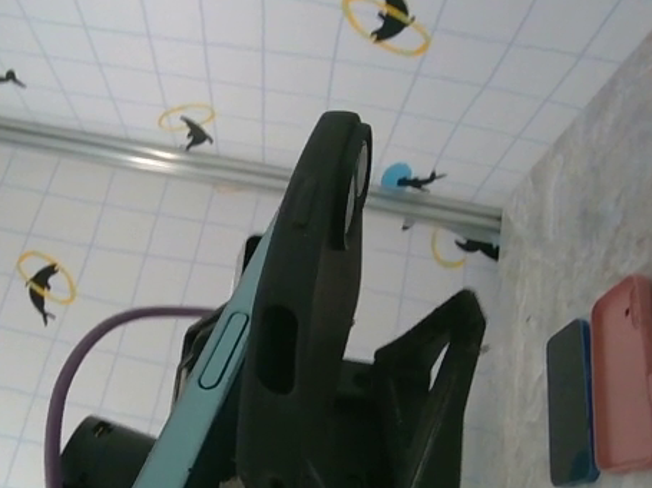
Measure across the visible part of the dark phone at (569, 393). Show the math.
True size ≈ 14.8 cm
Edge pixels: (565, 326), (575, 484)
Size in pixels = √((575 − 565)² + (484 − 326)²) = 158 px
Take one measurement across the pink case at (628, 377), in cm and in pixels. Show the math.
True size ≈ 15.2 cm
Edge pixels: (624, 280), (632, 470)
Size in pixels = √((632 − 624)² + (470 − 280)²) = 190 px
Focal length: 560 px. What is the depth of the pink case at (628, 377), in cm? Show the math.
Depth = focal length × true size ÷ size in pixels = 560 × 15.2 ÷ 190 = 44.8 cm
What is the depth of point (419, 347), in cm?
20.5
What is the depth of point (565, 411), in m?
0.510
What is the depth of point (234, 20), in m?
0.631
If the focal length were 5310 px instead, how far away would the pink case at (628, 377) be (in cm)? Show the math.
Depth = focal length × true size ÷ size in pixels = 5310 × 15.2 ÷ 190 = 424.8 cm
